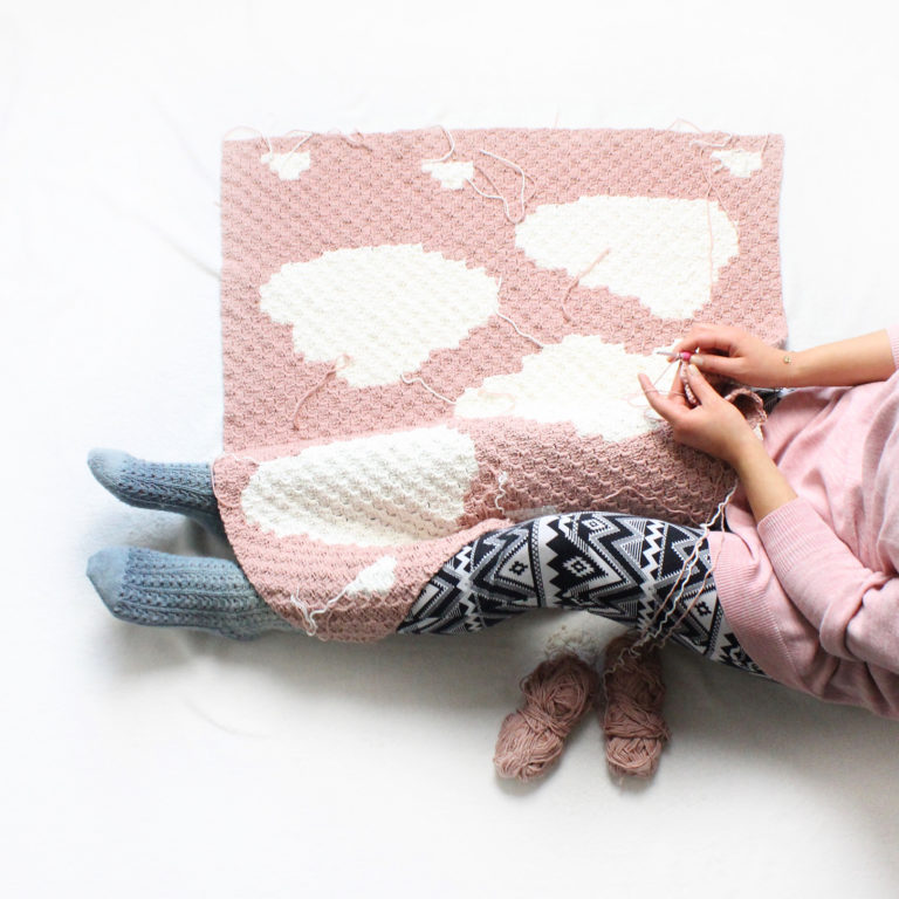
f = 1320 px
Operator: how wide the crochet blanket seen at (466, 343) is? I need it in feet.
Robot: 2.1
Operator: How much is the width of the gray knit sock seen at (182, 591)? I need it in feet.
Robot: 0.3
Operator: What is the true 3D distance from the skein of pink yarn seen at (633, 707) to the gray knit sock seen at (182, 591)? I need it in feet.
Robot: 2.1
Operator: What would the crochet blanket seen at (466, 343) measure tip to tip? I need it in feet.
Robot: 3.2
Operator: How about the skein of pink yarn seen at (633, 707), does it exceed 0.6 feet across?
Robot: Nope.
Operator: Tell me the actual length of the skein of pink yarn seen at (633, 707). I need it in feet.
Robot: 0.7
